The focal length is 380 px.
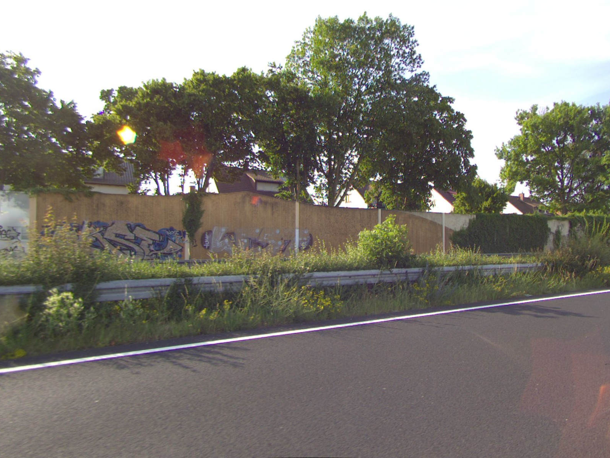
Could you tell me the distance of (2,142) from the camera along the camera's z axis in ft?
55.2

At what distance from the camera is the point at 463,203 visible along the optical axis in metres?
35.6

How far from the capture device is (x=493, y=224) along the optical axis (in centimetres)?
2999

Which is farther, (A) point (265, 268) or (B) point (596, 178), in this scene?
(B) point (596, 178)

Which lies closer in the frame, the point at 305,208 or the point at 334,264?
the point at 334,264

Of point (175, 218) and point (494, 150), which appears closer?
point (175, 218)

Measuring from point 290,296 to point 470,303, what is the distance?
13.0 feet

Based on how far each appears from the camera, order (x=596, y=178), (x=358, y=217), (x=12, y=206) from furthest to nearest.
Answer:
(x=596, y=178), (x=12, y=206), (x=358, y=217)

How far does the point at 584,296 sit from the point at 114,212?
17.3 metres

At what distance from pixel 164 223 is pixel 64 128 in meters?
7.55

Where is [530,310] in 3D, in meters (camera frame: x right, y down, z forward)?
(4.38, 1.51, 7.15)

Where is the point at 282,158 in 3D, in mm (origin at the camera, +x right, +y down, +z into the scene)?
(-1578, -4713, 26442)

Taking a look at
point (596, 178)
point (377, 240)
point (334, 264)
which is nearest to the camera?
point (334, 264)

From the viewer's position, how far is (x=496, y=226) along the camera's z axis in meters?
30.3

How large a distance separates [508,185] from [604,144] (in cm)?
1068

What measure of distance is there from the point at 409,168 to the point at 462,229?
6633mm

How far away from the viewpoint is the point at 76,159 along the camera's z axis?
19462 mm

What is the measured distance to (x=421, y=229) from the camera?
1029 inches

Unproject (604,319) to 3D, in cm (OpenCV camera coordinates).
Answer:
(524, 152, 642)

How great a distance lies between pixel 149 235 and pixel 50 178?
17.6ft

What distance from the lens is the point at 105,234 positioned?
16.7 metres

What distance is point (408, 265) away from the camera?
892cm

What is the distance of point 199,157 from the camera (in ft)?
77.0
